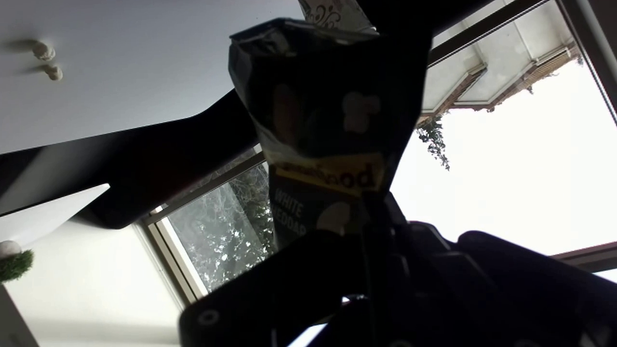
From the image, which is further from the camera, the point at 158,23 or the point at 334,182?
the point at 158,23

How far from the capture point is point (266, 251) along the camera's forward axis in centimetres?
239.2

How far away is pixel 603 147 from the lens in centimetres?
138.3

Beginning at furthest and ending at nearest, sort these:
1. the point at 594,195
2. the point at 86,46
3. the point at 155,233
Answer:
the point at 155,233 > the point at 594,195 > the point at 86,46

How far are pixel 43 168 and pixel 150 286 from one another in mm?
1007

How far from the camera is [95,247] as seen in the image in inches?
79.63

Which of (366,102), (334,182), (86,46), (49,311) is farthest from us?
(49,311)

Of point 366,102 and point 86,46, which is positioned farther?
point 86,46

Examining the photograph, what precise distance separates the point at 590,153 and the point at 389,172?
169.9 centimetres

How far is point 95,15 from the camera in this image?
35.7 cm

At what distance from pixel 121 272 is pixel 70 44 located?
204.9 cm

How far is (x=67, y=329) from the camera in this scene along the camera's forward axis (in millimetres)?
1749

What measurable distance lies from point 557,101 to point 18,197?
8.178 ft

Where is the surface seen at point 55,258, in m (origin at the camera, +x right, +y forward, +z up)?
(-1.318, 1.821, -0.428)

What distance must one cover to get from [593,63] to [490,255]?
46.28 inches

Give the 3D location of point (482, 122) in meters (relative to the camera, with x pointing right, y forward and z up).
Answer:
(0.853, 1.761, 0.264)

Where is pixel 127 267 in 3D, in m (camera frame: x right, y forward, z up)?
(-1.110, 2.142, -0.562)

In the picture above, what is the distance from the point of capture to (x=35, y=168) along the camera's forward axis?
1485 millimetres

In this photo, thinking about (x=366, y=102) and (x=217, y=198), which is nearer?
(x=366, y=102)

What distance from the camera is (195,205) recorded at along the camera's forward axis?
2.392 meters

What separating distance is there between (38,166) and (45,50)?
1.420m

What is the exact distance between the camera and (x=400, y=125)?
0.126 m

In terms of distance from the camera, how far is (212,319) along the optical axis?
0.084 metres
